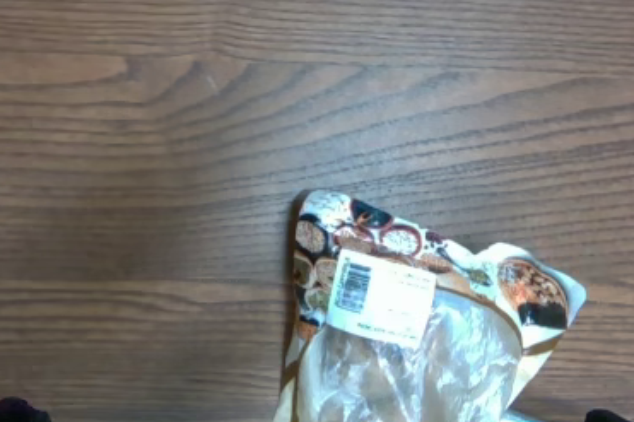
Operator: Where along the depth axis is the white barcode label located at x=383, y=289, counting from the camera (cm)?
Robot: Maybe 27.1 centimeters.
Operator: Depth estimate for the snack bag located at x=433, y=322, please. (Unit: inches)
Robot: Estimated at 10.7 inches.
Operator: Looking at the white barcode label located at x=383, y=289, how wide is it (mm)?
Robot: I'd say 48 millimeters.
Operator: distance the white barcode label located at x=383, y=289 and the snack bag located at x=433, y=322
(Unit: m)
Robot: Just about 0.029 meters.
